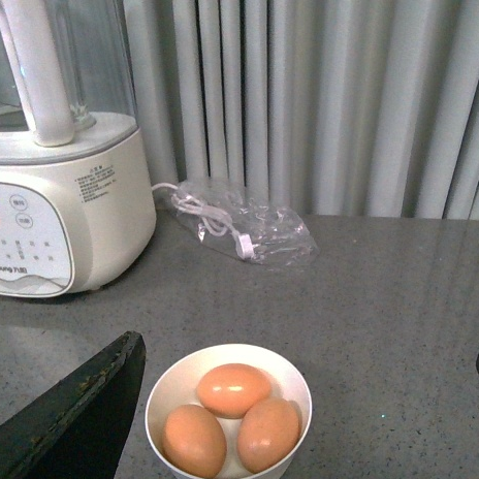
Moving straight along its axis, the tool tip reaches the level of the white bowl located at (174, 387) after 6 inches.
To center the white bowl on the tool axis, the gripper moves 3 inches left and 7 inches down.
